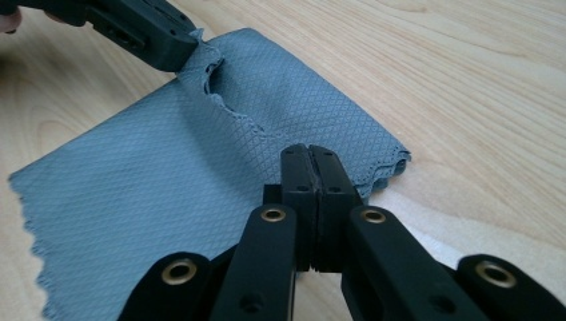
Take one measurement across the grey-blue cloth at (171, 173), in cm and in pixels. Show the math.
Actual size ≈ 14.7 cm
Edge pixels: (36, 240), (337, 92)
Apparent size = √((337 − 36)² + (240 − 92)²) = 335 px
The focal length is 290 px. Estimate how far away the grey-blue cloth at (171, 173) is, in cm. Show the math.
Depth = focal length × actual size ÷ apparent size = 290 × 14.7 ÷ 335 = 12.7 cm
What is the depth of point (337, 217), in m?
0.074
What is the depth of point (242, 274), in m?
0.052
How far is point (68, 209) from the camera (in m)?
0.131
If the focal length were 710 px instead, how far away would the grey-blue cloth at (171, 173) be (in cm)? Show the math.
Depth = focal length × actual size ÷ apparent size = 710 × 14.7 ÷ 335 = 31.2 cm
